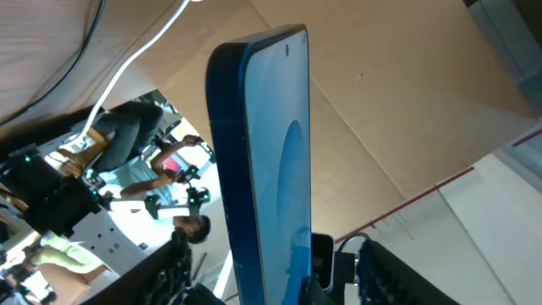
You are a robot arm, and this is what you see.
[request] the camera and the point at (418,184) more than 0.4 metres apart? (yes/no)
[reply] yes
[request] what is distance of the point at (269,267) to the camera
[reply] I'd say 0.08 metres.
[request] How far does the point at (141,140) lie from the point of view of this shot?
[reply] I'd say 1.90 metres.
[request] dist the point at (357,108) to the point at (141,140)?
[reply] Best guess: 1.49 metres.
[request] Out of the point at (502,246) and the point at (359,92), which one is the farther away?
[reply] That's the point at (502,246).
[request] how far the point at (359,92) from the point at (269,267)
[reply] I get 0.83 metres.
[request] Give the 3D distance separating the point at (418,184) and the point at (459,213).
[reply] About 2.09 metres apart.
